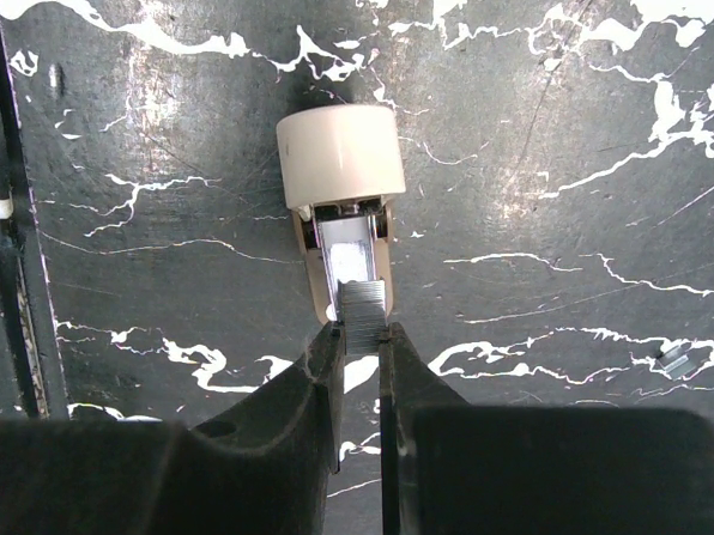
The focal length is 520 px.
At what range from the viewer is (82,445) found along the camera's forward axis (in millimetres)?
34

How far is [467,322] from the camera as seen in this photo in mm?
199

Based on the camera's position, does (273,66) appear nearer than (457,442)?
No

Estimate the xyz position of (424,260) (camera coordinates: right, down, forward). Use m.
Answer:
(0.024, -0.002, 0.182)

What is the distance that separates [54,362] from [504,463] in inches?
7.80

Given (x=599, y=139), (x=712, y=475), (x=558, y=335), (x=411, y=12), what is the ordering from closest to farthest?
(x=712, y=475) → (x=411, y=12) → (x=599, y=139) → (x=558, y=335)

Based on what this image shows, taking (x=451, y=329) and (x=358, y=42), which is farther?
(x=451, y=329)

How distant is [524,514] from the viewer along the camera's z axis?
0.097ft

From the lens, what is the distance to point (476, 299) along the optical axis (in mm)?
193

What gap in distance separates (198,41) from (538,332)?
0.158 meters

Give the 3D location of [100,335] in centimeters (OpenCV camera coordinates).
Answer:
(-8.8, 2.4, 18.4)

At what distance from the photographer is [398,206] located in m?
0.169

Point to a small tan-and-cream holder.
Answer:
[343, 169]

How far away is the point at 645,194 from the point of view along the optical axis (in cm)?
17.7

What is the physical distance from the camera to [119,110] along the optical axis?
0.145 meters

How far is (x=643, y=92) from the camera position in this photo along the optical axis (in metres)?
0.157

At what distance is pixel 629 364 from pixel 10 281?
0.790ft
